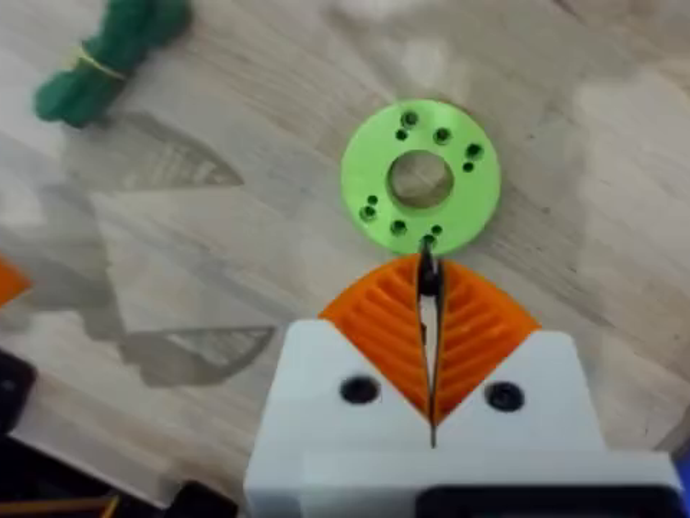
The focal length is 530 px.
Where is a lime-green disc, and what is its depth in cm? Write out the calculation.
Location: (420, 124)
Edges: (341, 176), (499, 176)
Size in pixels = 499 - 341 = 158 px
Actual size ≈ 8.8 cm
Depth = focal length × actual size / size in pixels = 530 × 8.8 / 158 = 29.5 cm
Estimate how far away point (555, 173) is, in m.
0.309
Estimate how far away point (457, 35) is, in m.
0.281
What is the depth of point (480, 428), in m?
0.124
